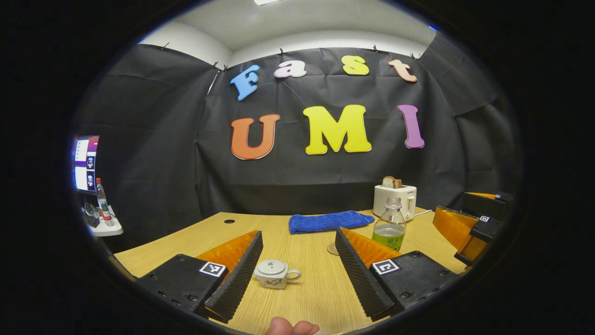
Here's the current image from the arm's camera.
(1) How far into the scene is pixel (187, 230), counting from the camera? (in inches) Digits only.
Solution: 16.3
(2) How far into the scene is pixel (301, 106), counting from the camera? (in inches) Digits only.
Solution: 30.2
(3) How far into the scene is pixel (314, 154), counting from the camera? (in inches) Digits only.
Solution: 29.0
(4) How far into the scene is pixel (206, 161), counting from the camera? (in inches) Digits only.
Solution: 31.6
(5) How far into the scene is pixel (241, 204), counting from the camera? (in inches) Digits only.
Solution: 30.3
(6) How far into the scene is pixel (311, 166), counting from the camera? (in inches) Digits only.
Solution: 28.7
